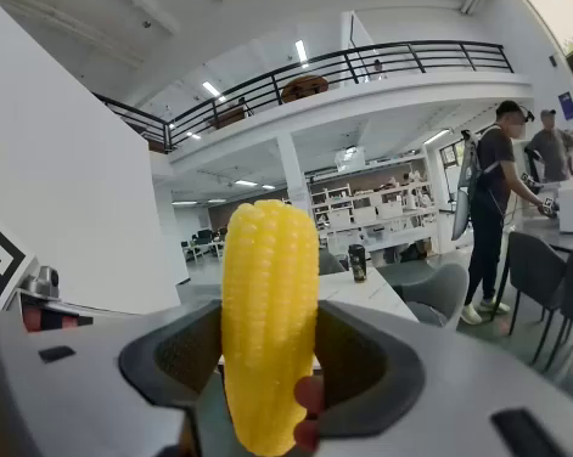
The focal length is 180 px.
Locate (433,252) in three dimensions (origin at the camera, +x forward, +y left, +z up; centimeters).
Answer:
(260.6, -238.6, -41.5)

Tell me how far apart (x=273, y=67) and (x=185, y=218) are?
5.340 meters

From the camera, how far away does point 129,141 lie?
3.366ft

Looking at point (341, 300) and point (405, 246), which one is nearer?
point (341, 300)

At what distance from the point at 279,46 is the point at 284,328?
5.490 m

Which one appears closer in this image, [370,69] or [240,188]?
[370,69]

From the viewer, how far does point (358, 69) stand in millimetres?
2367

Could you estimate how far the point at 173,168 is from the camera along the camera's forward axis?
10.757ft

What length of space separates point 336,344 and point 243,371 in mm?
54

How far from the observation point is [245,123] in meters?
2.686

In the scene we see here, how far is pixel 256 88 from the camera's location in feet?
9.471

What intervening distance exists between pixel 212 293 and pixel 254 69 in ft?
18.407

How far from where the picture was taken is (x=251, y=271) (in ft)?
0.305

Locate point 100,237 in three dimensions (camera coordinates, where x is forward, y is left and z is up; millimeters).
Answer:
(736, 1038, -74)

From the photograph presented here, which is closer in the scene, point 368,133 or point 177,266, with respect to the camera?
point 368,133

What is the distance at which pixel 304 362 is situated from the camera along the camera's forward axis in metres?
0.099

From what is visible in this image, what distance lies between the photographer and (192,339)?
0.075m

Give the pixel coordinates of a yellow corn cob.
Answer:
[268, 321]
